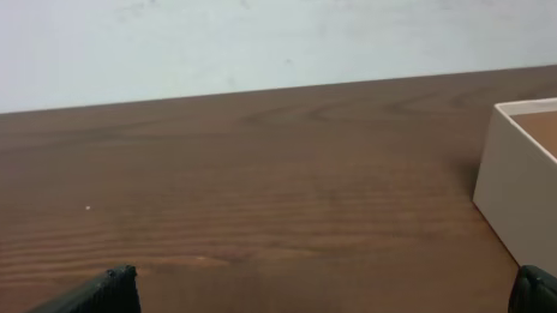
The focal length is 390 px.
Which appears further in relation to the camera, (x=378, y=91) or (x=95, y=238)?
(x=378, y=91)

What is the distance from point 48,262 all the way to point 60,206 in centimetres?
7.8

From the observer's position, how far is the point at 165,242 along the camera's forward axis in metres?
0.352

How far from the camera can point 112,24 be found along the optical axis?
55.1 cm

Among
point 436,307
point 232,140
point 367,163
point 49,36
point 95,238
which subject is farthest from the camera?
point 49,36

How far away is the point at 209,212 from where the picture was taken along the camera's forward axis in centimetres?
38.0

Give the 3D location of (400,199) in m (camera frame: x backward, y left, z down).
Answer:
(-0.365, -0.117, 0.041)

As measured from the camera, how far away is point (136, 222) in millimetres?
380

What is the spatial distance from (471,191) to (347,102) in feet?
0.755

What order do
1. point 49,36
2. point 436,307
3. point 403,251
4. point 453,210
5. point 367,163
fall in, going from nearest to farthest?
1. point 436,307
2. point 403,251
3. point 453,210
4. point 367,163
5. point 49,36

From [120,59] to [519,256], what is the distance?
0.548m

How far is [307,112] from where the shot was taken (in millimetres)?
531

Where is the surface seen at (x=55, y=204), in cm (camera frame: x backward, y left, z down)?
(-41.8, 22.3, 4.8)

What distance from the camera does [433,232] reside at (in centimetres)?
32.5

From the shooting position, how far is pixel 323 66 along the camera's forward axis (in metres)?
0.586

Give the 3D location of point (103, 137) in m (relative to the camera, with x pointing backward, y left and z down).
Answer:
(-0.528, 0.224, -0.025)

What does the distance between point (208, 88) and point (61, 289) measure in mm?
354

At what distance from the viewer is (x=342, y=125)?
1.620 ft

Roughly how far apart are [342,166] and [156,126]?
0.870ft

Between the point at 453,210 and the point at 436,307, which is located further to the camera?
the point at 453,210

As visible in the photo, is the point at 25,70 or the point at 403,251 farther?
the point at 25,70

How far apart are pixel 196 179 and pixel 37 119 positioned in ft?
1.050

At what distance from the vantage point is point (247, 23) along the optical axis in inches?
21.65
